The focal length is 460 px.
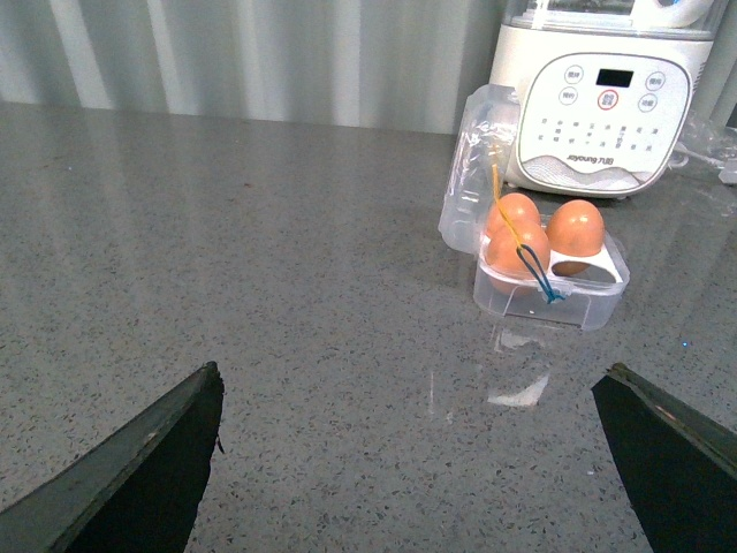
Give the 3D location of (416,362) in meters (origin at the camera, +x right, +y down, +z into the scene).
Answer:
(0.029, 0.048, 0.279)

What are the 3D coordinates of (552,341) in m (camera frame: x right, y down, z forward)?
(0.122, 0.038, 0.303)

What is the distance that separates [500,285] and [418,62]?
0.509 m

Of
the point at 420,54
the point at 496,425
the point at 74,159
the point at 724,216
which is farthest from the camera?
the point at 420,54

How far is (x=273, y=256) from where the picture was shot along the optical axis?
0.381 meters

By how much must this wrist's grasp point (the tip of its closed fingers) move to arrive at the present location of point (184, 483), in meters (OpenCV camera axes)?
(-0.042, 0.015, -0.018)

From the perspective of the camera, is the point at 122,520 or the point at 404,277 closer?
the point at 122,520

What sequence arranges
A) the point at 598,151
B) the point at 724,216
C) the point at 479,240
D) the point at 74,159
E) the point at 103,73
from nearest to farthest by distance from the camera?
1. the point at 479,240
2. the point at 598,151
3. the point at 724,216
4. the point at 74,159
5. the point at 103,73

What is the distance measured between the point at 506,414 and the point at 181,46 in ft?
2.406

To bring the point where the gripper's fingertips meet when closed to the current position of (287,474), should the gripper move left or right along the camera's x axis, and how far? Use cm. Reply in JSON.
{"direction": "left", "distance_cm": 4.6}

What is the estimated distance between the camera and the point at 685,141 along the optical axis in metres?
0.641

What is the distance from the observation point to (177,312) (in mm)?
311

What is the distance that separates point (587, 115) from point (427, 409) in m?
0.358

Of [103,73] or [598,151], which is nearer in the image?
[598,151]

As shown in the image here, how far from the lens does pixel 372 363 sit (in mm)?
277

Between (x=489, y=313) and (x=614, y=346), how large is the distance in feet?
0.271

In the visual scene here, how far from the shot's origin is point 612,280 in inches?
12.41

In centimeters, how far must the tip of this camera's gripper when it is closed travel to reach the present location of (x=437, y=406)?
15.8

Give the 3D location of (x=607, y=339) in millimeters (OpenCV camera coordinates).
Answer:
(161, 37, 308)

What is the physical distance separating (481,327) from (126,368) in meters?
0.223

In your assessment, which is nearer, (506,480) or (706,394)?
(506,480)

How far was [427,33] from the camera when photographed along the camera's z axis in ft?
2.207

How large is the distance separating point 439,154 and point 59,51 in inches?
24.69

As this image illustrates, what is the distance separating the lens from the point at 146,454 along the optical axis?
7.1cm

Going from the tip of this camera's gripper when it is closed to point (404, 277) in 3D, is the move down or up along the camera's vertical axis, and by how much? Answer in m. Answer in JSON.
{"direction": "up", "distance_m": 0.027}

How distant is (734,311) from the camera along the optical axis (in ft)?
1.133

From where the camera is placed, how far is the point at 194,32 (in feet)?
2.286
